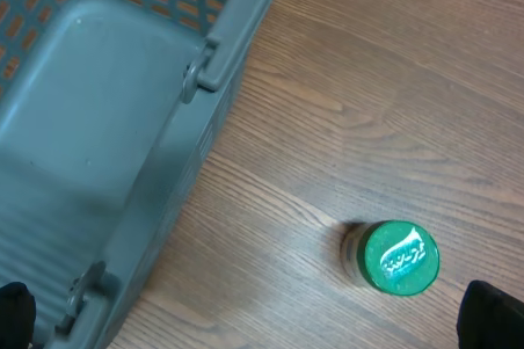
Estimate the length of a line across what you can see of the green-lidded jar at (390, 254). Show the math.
Real span ≈ 6.2 cm
Edges: (390, 220), (390, 293)
Apparent span = 293 - 220 = 73 px
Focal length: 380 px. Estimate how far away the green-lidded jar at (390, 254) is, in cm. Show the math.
Depth = focal length · real span / apparent span = 380 · 6.2 / 73 = 32.3 cm
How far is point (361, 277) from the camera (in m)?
0.38
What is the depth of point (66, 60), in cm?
44.5
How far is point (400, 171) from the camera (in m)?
0.42
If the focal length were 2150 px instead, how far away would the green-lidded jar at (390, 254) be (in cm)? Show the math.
Depth = focal length · real span / apparent span = 2150 · 6.2 / 73 = 182.6 cm
